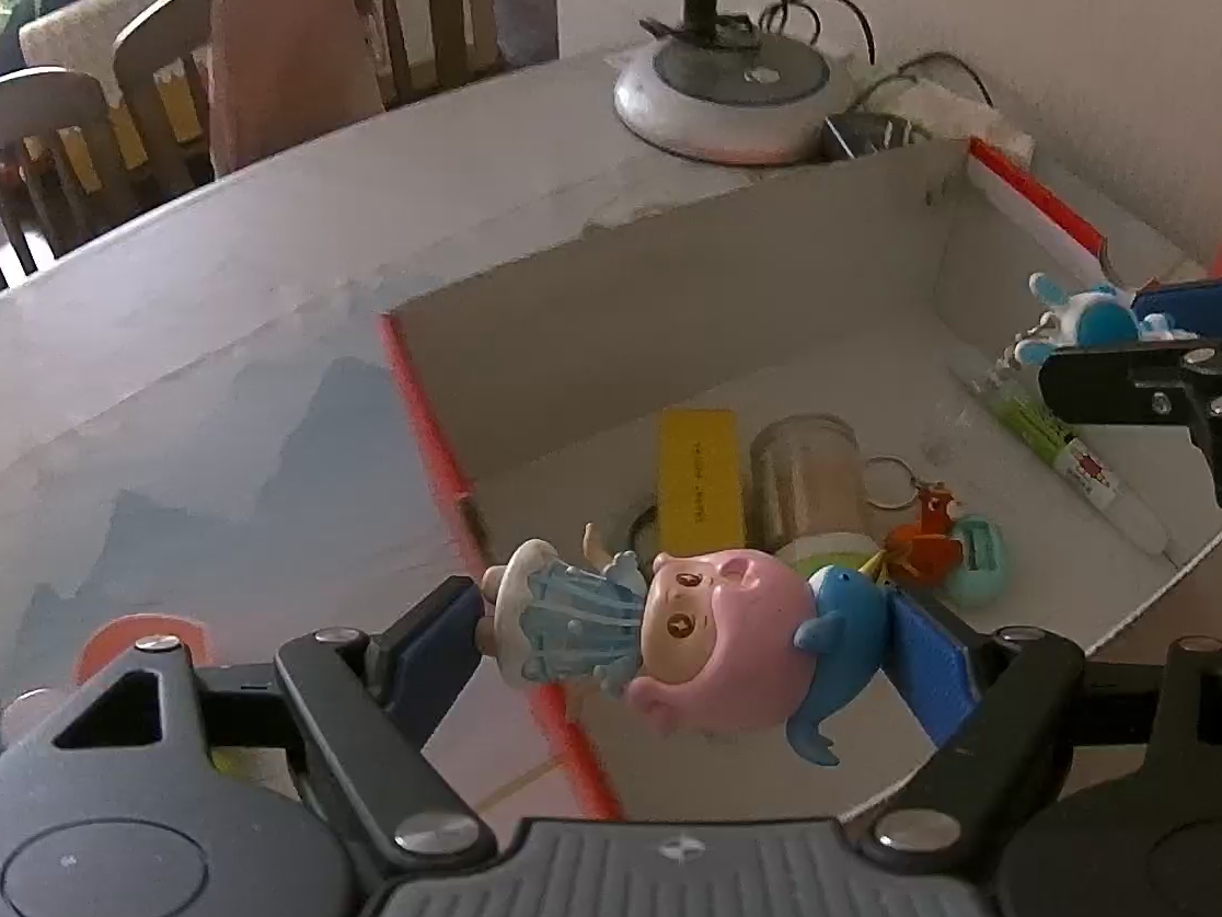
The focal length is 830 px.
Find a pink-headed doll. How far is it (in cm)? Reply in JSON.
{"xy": [678, 635], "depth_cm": 12.6}
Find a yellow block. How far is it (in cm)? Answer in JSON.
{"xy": [702, 471], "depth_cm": 28.8}
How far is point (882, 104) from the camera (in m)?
0.542
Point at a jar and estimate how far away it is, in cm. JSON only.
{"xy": [806, 471], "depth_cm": 29.9}
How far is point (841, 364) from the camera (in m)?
0.387
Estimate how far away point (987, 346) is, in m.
0.385
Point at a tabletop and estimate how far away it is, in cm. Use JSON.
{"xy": [141, 345], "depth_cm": 38.9}
